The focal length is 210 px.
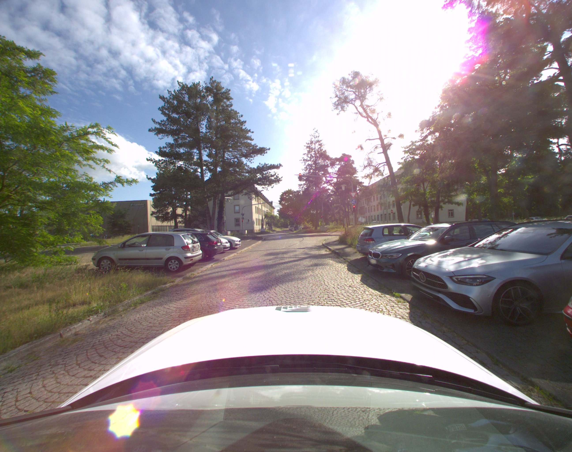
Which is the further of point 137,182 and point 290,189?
point 290,189

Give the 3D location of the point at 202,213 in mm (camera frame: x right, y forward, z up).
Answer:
(-20903, 51004, 2514)

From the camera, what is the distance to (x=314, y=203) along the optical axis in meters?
50.9

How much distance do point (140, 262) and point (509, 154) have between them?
14677mm

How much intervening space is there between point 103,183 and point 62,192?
2.39 meters

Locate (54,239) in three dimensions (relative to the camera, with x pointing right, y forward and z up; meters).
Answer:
(-9.18, 8.34, -0.56)

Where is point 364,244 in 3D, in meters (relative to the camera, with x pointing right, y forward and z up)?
(3.11, 8.99, -0.82)

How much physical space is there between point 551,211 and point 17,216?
11558 cm

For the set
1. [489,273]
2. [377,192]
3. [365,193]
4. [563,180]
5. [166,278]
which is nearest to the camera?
[489,273]

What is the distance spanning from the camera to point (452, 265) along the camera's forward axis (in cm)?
365

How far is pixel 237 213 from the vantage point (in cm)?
5712

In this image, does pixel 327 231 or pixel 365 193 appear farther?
pixel 327 231

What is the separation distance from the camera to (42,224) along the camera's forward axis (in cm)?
773

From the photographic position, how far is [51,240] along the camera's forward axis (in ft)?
27.0

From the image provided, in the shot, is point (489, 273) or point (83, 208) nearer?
point (489, 273)

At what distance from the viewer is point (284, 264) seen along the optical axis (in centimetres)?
870

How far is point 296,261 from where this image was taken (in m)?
9.20

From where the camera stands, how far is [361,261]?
8844 mm

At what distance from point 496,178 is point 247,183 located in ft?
82.4

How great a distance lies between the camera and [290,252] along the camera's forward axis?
40.8 ft

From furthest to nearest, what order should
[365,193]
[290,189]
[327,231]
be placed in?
1. [290,189]
2. [327,231]
3. [365,193]

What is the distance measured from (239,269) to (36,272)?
603 cm

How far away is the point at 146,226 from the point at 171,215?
14.4m
